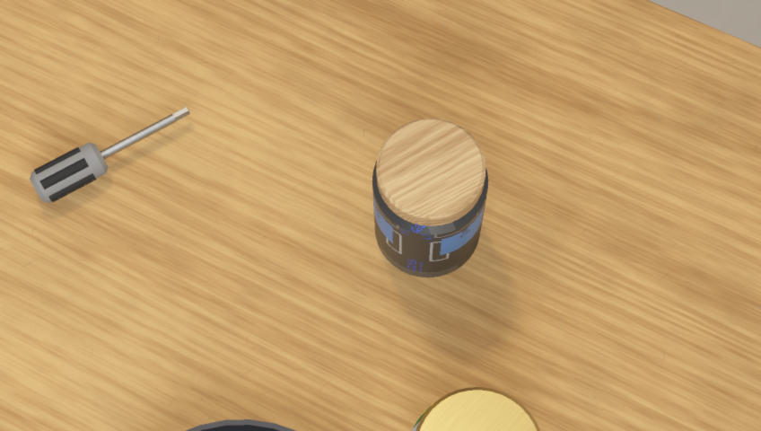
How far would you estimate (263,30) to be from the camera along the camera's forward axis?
32.22 inches

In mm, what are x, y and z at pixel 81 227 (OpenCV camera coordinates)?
(-185, 7, 770)

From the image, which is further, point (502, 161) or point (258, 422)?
point (502, 161)

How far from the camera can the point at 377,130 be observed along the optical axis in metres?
0.791

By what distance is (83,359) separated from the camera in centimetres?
74.0

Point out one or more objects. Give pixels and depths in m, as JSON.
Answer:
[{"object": "jar", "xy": [429, 197], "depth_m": 0.666}]

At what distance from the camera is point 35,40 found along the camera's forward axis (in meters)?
0.818

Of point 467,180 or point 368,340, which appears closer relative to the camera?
point 467,180

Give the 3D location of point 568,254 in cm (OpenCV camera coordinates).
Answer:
(11.4, 2.4, 76.0)

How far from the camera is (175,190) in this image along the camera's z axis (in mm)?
778

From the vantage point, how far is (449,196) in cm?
66.6

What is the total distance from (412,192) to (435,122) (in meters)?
0.043

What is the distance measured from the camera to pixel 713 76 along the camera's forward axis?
80.1 centimetres

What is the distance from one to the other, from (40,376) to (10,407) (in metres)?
0.024

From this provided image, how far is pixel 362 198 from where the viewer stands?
775 mm

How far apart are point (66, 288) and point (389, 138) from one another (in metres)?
0.227

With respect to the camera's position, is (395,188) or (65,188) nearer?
(395,188)

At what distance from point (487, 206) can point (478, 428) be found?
0.648 ft
